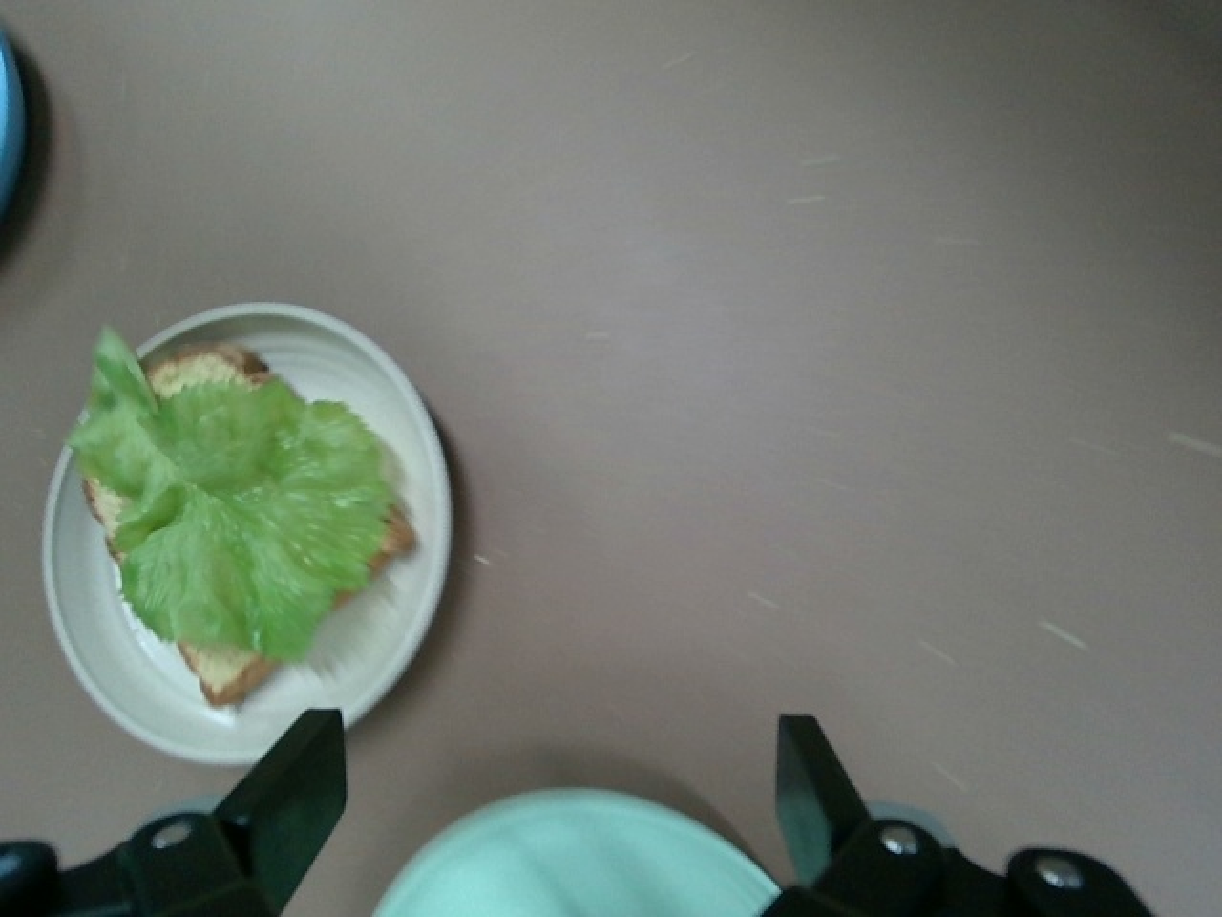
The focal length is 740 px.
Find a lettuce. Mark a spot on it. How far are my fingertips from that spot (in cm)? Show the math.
Where the fingertips would meet: pixel (567, 731), depth ≈ 16.4 cm
Lettuce: pixel (256, 491), depth ≈ 32.3 cm
Ahead = object depth - fingertip depth = 32.3 - 16.4 = 15.9 cm
Right of the fingertips ≈ -14.7 cm
Down from the fingertips ≈ -4.7 cm
Total distance = sqrt(ahead^2 + right^2 + down^2) = sqrt(15.9^2 + (-14.7)^2 + (-4.7)^2) = 22.2 cm
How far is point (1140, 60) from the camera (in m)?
0.30
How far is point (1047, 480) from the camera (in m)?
0.29
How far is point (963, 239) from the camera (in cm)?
30.5
